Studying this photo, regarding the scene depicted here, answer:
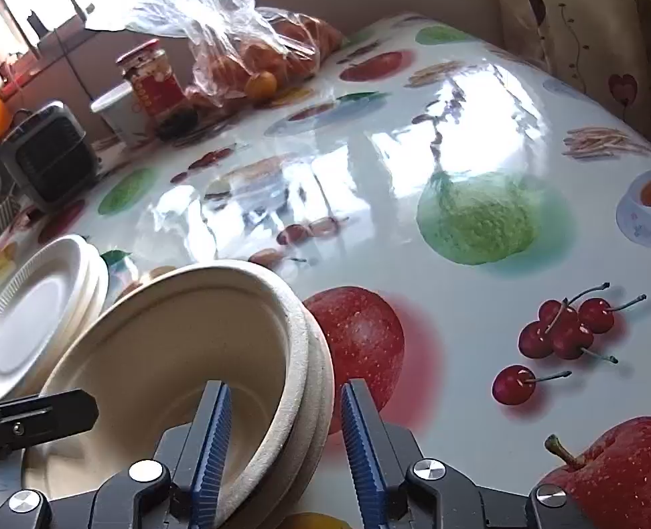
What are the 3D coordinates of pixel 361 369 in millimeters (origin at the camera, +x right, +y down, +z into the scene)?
(17, 47, 181)

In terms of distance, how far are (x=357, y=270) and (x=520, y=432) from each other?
0.124m

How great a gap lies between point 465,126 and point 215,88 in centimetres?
34.8

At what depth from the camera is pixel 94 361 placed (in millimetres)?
166

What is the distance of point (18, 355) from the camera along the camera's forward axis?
0.252 metres

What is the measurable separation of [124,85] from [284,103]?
28.5cm

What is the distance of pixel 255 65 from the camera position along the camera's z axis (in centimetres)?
47.0

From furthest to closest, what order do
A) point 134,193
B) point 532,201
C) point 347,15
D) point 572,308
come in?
point 347,15
point 134,193
point 532,201
point 572,308

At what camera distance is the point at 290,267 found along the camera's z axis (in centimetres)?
24.7

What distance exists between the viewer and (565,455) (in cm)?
12.3

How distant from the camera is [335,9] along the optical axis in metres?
0.633

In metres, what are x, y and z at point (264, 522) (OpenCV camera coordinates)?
(-0.015, 0.067, 0.091)

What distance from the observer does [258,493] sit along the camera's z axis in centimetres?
9.2

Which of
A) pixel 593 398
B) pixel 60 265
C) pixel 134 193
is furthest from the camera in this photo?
pixel 134 193

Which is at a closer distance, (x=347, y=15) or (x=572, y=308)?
(x=572, y=308)

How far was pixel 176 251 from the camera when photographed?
301 mm

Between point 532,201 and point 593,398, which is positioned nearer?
point 593,398

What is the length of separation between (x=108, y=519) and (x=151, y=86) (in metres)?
0.524

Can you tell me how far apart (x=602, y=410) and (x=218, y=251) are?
251mm

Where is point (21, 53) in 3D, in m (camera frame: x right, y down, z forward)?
(-0.642, -0.479, 0.629)

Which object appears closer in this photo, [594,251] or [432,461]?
[432,461]

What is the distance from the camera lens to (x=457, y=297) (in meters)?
0.192

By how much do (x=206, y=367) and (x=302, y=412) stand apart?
8.5 centimetres
